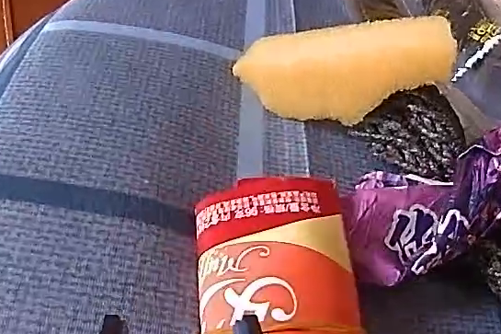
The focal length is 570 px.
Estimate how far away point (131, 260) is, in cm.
16.8
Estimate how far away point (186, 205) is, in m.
0.19
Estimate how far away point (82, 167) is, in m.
0.19
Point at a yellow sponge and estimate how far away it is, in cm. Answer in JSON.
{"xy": [338, 72], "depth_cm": 21.1}
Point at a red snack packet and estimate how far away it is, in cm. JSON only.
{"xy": [271, 238], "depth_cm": 15.5}
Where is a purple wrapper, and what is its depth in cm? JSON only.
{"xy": [409, 225], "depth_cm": 17.0}
